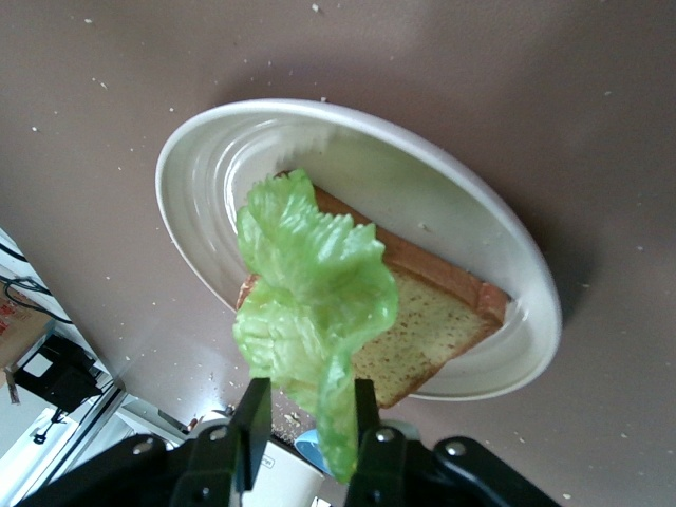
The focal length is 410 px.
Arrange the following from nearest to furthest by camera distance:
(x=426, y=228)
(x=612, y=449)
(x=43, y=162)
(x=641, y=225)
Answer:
(x=641, y=225)
(x=426, y=228)
(x=612, y=449)
(x=43, y=162)

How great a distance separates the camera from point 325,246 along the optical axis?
141mm

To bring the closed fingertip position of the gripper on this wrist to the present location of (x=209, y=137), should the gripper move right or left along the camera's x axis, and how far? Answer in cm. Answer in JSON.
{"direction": "left", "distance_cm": 4.2}

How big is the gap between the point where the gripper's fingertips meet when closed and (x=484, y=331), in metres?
0.078

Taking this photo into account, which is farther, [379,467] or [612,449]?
[612,449]

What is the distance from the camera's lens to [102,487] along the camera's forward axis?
95 millimetres

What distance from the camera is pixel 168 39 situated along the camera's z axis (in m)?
0.162

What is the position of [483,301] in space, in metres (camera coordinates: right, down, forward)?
(0.060, 0.019, 0.171)

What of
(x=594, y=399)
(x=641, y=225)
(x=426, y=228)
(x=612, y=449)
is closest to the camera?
(x=641, y=225)

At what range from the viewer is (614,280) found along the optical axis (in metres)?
0.157

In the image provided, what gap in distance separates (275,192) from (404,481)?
0.104m

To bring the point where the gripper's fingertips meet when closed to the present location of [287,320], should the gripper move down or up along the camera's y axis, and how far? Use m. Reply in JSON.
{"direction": "up", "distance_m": 0.035}

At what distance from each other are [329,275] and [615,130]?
0.319 feet

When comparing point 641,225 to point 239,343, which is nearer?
point 641,225

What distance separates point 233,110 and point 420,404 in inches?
10.73

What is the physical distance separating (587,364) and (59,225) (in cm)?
42.7

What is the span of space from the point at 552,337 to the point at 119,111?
0.750 feet

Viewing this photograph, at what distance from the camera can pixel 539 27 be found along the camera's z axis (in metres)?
0.107

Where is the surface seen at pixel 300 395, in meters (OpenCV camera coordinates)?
(-0.016, 0.056, 0.164)

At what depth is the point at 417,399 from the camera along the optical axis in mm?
324

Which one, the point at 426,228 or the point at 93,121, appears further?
the point at 93,121

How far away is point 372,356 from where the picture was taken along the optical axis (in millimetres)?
214

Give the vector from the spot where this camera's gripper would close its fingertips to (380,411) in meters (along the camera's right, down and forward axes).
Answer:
(0.048, 0.085, 0.215)

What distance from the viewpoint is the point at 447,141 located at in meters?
0.143

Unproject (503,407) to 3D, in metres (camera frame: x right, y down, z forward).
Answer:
(0.109, 0.101, 0.271)

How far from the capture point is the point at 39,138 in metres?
0.268

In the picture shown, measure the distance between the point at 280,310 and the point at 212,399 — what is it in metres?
0.602
